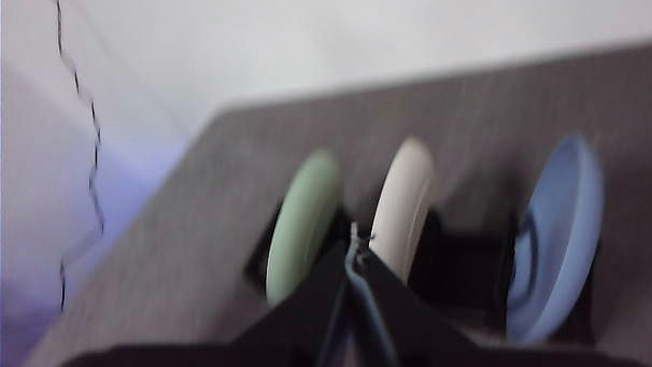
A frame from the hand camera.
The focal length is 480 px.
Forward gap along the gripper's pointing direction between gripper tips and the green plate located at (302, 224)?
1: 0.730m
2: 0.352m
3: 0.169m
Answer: 2: 0.352m
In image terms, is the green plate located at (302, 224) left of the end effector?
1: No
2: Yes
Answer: 2: Yes
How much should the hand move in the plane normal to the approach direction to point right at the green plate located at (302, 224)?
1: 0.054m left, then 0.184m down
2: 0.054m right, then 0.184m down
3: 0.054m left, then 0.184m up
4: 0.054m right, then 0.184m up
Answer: 1: 0.054m left, then 0.184m down
